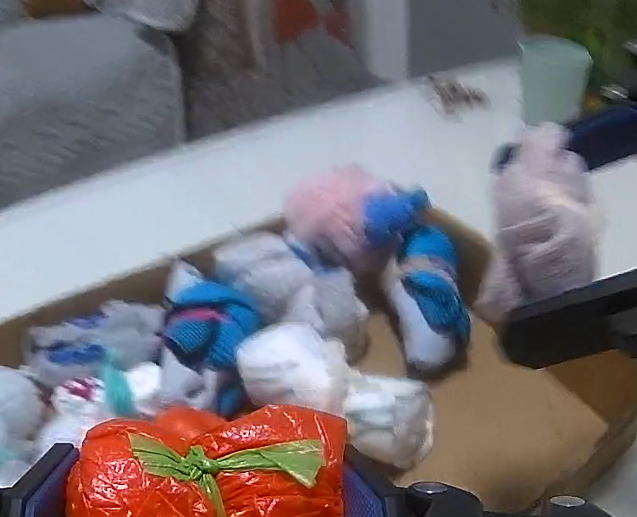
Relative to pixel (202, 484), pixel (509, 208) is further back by 2.8 centimetres.
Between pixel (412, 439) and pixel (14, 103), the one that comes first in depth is pixel (412, 439).
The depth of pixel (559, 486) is 23.4 centimetres.
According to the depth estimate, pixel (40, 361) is 30.0 centimetres from the camera.
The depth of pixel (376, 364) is 33.9 centimetres.
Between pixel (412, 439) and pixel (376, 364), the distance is 7.0 centimetres.
